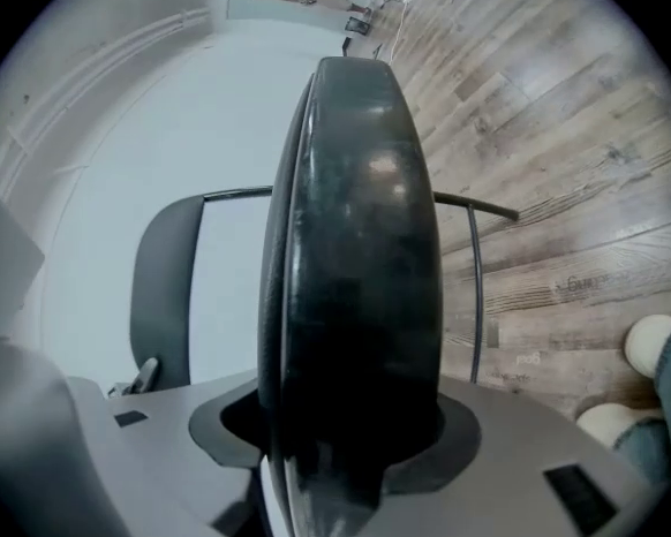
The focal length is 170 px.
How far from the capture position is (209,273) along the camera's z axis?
65.7 cm

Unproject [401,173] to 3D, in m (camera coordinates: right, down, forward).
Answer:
(0.031, -0.044, 0.073)

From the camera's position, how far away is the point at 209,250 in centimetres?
67.6

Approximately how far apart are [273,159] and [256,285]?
743 millimetres

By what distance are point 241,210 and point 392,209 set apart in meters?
0.901

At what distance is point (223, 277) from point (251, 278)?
129mm

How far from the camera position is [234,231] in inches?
29.35

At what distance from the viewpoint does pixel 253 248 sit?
76.8cm

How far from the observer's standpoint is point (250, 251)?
0.760 metres

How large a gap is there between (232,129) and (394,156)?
130.8 centimetres

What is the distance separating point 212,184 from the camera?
73.9 cm

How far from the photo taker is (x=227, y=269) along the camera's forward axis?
69.9 cm

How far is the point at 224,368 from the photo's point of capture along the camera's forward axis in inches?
23.56

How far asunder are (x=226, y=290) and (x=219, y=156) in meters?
0.764

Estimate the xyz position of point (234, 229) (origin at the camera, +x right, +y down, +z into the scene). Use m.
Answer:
(-0.476, -0.187, 0.747)

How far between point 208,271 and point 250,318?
0.282 metres

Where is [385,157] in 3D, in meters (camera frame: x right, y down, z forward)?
(0.024, -0.053, 0.075)

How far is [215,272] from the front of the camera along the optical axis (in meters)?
0.670
